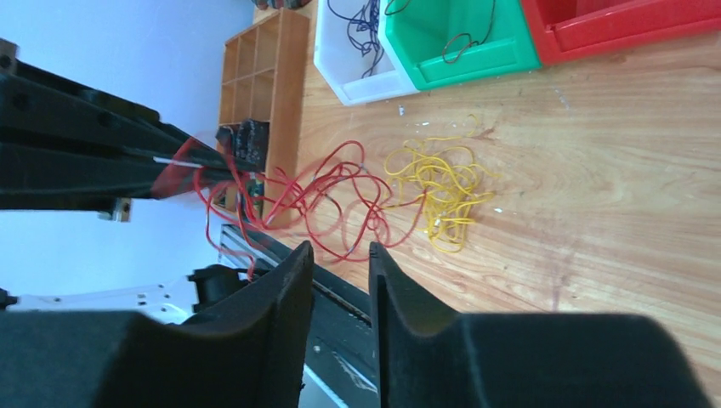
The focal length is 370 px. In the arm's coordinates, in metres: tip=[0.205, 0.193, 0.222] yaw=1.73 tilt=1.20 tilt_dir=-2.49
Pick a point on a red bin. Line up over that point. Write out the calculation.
Red bin: pixel (581, 29)
Where the gripper would land: (559, 243)
Offset right in the picture ≈ 0.040 m
Offset up in the picture ≈ 0.140 m
Picture right, in the arm's axes = (cos(yaw), sin(yaw)) = (cos(1.73), sin(1.73)) = (-0.159, 0.987)
Picture up, in the arm's axes = (-sin(yaw), cos(yaw)) = (-0.987, -0.159)
Move = offset right * picture right + offset up * picture up = 0.040 * (-0.159, 0.987) + 0.140 * (-0.987, -0.159) = (-0.145, 0.017) m
Goal = tip + move = (0.205, 0.193) + (-0.145, 0.017) = (0.060, 0.210) m
Length of the move = sqrt((-0.145)^2 + 0.017^2) = 0.146 m
Lined up before the move (within 0.02 m)? 0.146 >= 0.02, so no
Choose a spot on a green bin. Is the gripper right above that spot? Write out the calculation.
Green bin: pixel (431, 21)
Where the gripper would land: (559, 243)
Offset right in the picture ≈ -0.091 m
Offset up in the picture ≈ 0.213 m
Picture right, in the arm's axes = (cos(yaw), sin(yaw)) = (cos(1.73), sin(1.73)) = (-0.159, 0.987)
Picture up, in the arm's axes = (-sin(yaw), cos(yaw)) = (-0.987, -0.159)
Move = offset right * picture right + offset up * picture up = -0.091 * (-0.159, 0.987) + 0.213 * (-0.987, -0.159) = (-0.196, -0.124) m
Goal = tip + move = (0.205, 0.193) + (-0.196, -0.124) = (0.009, 0.069) m
Length of the move = sqrt((-0.196)^2 + (-0.124)^2) = 0.232 m
Lined up (within 0.02 m)? 0.232 >= 0.02, so no
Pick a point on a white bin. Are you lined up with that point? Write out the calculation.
White bin: pixel (341, 64)
Where the gripper would land: (559, 243)
Offset right in the picture ≈ -0.213 m
Offset up in the picture ≈ 0.210 m
Picture right, in the arm's axes = (cos(yaw), sin(yaw)) = (cos(1.73), sin(1.73)) = (-0.159, 0.987)
Picture up, in the arm's axes = (-sin(yaw), cos(yaw)) = (-0.987, -0.159)
Move = offset right * picture right + offset up * picture up = -0.213 * (-0.159, 0.987) + 0.210 * (-0.987, -0.159) = (-0.173, -0.244) m
Goal = tip + move = (0.205, 0.193) + (-0.173, -0.244) = (0.032, -0.051) m
Length of the move = sqrt((-0.173)^2 + (-0.244)^2) = 0.299 m
Lined up (within 0.02 m)? 0.299 >= 0.02, so no
